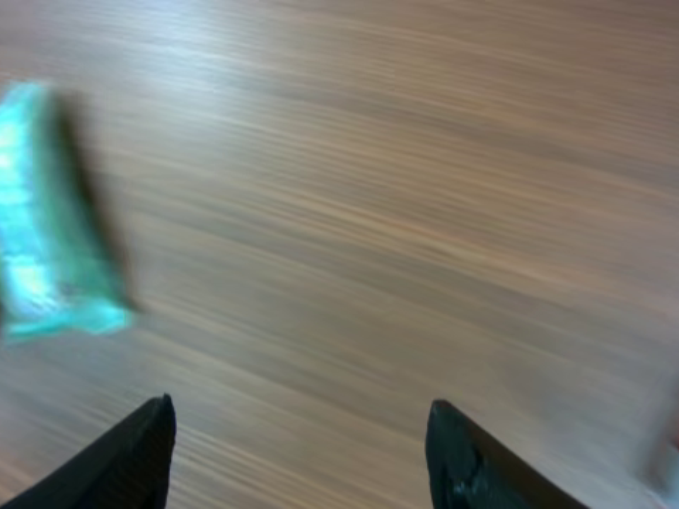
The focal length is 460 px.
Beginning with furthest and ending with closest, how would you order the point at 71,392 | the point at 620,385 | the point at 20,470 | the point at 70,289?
the point at 20,470 → the point at 71,392 → the point at 70,289 → the point at 620,385

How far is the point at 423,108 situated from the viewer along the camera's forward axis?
0.18m

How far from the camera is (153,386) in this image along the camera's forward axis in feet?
0.81

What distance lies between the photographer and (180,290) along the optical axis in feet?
0.75

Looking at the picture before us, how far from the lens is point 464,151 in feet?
0.60

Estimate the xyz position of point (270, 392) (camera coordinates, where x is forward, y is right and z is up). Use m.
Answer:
(0.229, -0.035, -0.069)

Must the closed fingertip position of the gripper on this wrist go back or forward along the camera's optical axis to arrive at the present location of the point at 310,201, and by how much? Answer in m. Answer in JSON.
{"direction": "forward", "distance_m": 0.107}

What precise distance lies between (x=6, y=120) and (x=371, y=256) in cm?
18.1

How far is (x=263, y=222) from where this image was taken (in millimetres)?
208

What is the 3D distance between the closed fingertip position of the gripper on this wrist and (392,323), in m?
0.12

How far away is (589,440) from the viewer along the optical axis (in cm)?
19.8

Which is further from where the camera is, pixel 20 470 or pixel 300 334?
pixel 20 470

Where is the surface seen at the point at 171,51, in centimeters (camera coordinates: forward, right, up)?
(19.9, -7.5, 9.1)

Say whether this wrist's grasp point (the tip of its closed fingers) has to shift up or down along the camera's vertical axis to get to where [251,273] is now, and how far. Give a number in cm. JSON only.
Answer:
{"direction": "up", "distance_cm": 2.5}

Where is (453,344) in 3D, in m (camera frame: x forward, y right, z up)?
(0.201, 0.048, -0.038)

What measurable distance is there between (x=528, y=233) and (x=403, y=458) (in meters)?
0.12

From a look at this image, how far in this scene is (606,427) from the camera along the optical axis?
7.67 inches

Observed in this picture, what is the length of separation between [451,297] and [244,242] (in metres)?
0.10

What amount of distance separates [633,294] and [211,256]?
17.7 centimetres

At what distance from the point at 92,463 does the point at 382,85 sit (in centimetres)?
16.3

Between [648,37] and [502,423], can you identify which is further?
[502,423]

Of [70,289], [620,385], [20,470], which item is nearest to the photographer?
[620,385]

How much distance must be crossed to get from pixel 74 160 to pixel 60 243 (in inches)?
1.77

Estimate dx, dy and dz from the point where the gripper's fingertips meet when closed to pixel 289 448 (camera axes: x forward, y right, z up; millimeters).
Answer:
(140, -18, -65)

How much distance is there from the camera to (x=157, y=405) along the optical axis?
0.276ft

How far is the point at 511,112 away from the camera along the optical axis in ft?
0.58

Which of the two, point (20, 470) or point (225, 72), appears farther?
point (20, 470)
